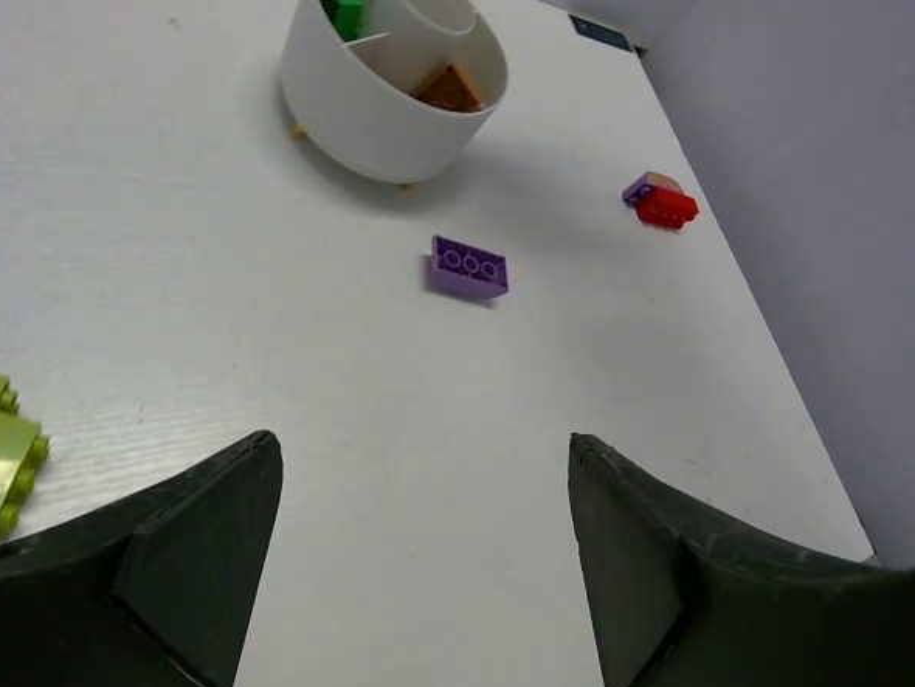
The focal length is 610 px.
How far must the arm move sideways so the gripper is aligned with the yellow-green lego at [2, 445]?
left 0.181m

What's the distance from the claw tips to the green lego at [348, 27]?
about 0.354m

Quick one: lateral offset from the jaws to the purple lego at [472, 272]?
right 0.024m

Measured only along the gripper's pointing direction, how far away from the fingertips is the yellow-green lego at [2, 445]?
about 0.055m

